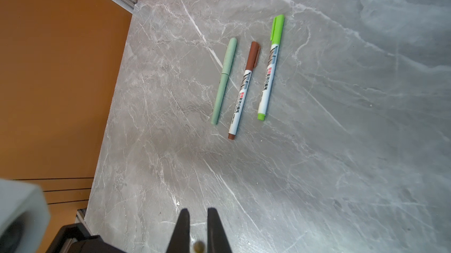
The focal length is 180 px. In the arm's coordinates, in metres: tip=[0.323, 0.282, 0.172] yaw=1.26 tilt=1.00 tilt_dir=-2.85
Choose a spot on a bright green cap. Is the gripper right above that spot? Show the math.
Bright green cap: pixel (278, 19)
Going straight down, the gripper lands at: (290, 196)
Gap right in the picture ≈ 0.018 m (measured in the arm's xy plane; from this camera angle, the point appears left of the landing spot)
Gap up in the picture ≈ 0.215 m
Picture right, in the arm's axes = (cos(yaw), sin(yaw)) = (cos(1.26), sin(1.26)) = (0.306, 0.952)
Picture up, in the arm's axes = (-sin(yaw), cos(yaw)) = (-0.952, 0.306)
Move = gap right · picture right + gap up · picture up = 0.018 · (0.306, 0.952) + 0.215 · (-0.952, 0.306) = (-0.199, 0.083) m
Goal = tip + move = (0.323, 0.282) + (-0.199, 0.083) = (0.124, 0.365) m
Length of the move = √((-0.199)² + 0.083²) = 0.216 m
Lined up (within 0.02 m)? 0.216 ≥ 0.02, so no
